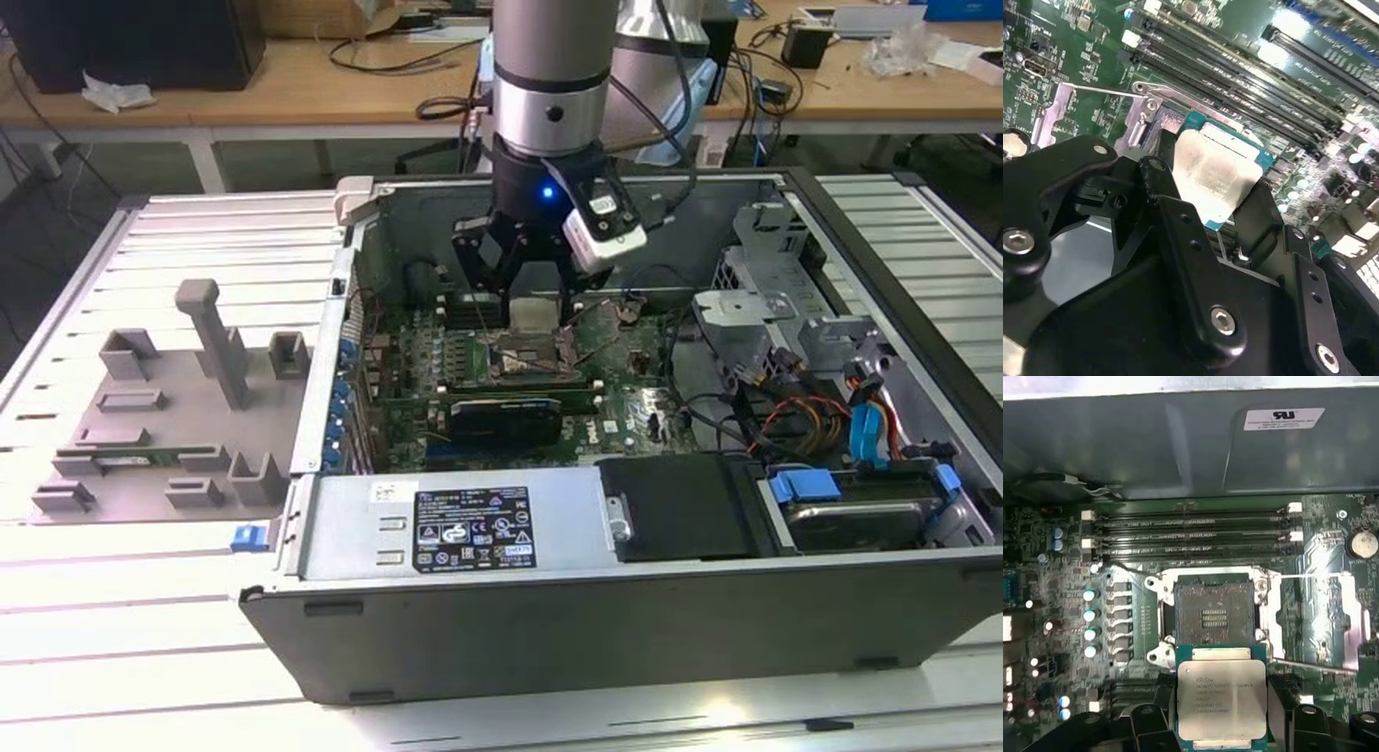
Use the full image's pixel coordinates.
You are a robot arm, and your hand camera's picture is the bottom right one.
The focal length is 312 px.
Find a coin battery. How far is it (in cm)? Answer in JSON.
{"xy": [1362, 542], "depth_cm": 23.0}
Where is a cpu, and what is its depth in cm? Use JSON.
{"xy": [1221, 696], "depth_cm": 15.1}
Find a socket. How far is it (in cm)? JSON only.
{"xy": [1213, 614], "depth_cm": 23.2}
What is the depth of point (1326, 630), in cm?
23.4
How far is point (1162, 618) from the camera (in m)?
0.232
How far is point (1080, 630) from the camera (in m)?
0.236
